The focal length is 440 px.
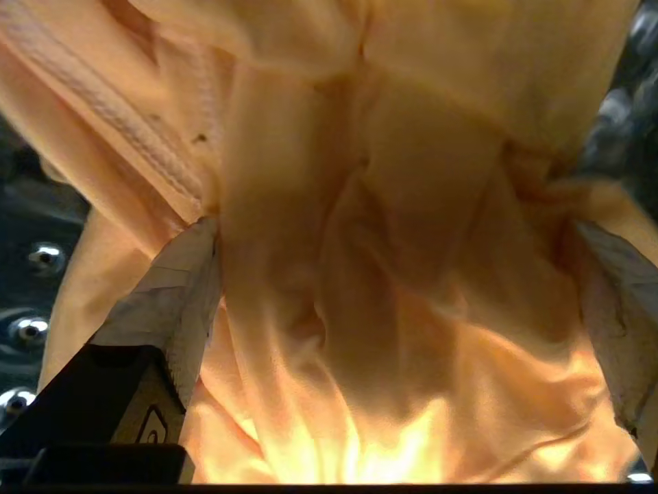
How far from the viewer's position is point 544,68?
12.7cm

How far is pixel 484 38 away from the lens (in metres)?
0.124

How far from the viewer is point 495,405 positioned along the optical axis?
0.428 feet

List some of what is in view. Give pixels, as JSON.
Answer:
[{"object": "orange-yellow laundry", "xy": [399, 241]}]

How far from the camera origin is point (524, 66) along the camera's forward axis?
0.127 meters

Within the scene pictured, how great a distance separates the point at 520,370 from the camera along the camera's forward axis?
0.127 metres

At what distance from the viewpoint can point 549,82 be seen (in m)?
0.128

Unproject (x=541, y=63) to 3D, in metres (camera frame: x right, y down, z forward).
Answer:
(0.063, -0.054, 0.127)

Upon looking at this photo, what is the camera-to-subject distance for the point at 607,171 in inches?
5.45

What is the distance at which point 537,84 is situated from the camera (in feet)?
0.419

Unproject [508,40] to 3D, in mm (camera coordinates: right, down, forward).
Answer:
(52, -59, 125)

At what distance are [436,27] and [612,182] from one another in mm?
75

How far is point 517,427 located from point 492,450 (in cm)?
1.1
